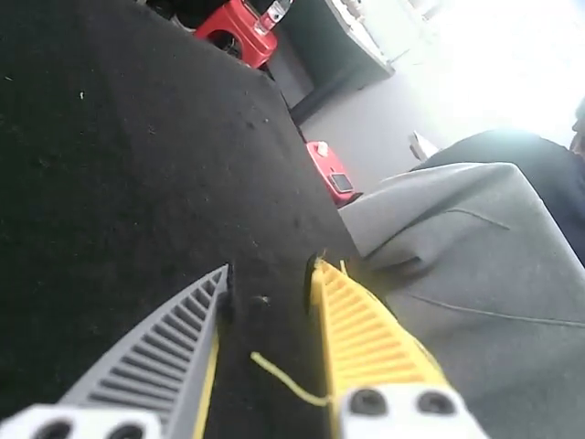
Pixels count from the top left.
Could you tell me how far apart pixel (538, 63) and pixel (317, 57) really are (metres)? About 1.15 m, straight-line.
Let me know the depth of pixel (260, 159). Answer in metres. Maybe 0.43 m.
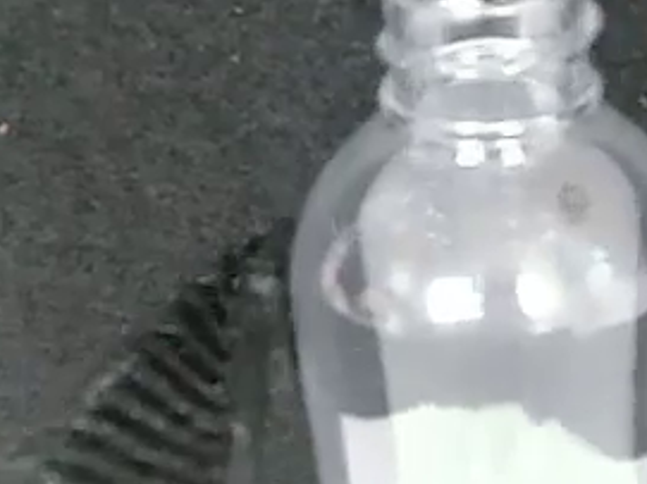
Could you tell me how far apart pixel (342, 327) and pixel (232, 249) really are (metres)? About 0.03 m, straight-line.
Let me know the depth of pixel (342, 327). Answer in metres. Maybe 0.12 m.
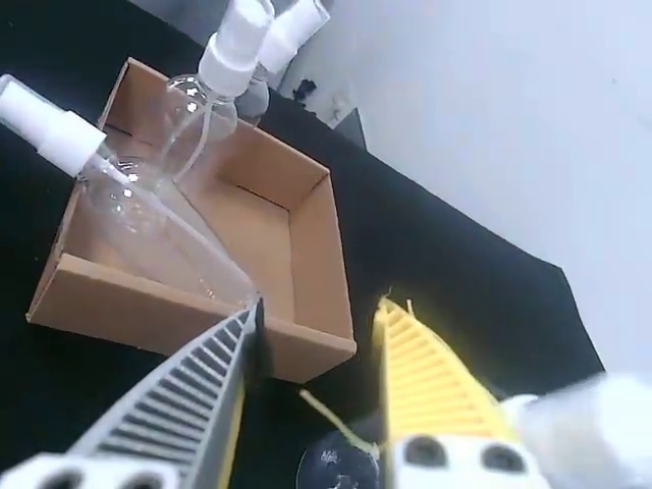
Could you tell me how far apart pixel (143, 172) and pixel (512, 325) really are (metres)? About 0.45 m, straight-line.
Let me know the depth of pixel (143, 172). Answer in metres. Maybe 0.22 m.
